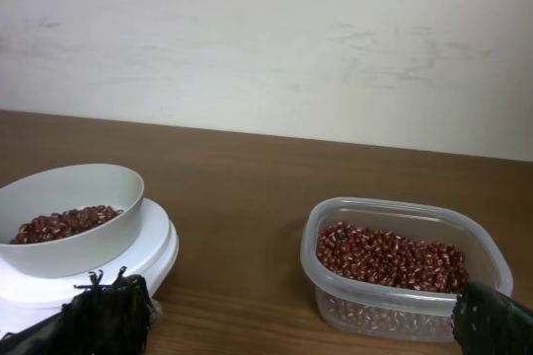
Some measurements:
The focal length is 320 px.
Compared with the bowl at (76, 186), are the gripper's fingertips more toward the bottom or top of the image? bottom
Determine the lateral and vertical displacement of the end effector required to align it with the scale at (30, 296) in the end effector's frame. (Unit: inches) 8.4 in left, 4.4 in down
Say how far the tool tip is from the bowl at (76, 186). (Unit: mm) ~317 mm
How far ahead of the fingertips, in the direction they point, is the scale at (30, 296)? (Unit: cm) ~10.9 cm
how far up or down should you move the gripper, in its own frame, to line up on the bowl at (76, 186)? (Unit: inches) 2.7 in down
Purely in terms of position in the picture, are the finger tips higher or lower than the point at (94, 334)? higher
